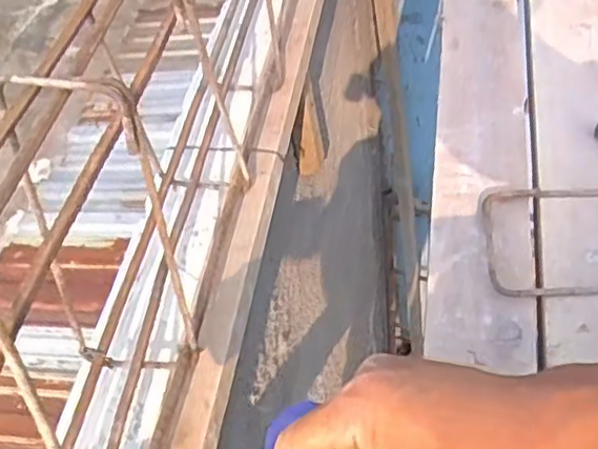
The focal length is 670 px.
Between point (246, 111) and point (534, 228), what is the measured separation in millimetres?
425

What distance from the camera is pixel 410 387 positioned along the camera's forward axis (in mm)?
307

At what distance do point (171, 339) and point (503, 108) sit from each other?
475 millimetres

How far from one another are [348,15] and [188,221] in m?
0.994

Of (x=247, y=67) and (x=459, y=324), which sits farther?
(x=247, y=67)

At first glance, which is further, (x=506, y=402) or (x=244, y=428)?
(x=244, y=428)

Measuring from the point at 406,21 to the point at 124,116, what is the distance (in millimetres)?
1746

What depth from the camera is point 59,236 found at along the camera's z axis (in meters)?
0.473

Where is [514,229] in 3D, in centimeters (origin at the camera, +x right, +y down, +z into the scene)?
(23.3, 0.6, 71.0)

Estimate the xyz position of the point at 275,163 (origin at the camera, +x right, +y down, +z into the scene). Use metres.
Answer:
(-0.028, -0.078, 0.853)

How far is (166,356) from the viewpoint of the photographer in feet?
2.385

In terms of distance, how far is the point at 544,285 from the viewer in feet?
2.187

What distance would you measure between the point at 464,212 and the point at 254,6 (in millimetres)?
464

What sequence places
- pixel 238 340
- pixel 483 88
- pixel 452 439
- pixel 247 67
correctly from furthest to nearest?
pixel 247 67, pixel 483 88, pixel 238 340, pixel 452 439

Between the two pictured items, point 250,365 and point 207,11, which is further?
point 207,11

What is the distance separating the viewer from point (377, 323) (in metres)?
2.820

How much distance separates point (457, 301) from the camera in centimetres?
67.6

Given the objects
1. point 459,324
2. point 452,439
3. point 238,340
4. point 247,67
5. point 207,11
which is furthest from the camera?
point 207,11

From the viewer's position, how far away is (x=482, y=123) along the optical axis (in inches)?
31.82

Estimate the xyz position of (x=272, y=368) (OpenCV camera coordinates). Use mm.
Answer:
(-39, 227, 1097)

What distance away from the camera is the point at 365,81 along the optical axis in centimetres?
196.0

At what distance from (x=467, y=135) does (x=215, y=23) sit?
0.468m

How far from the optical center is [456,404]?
29.8cm
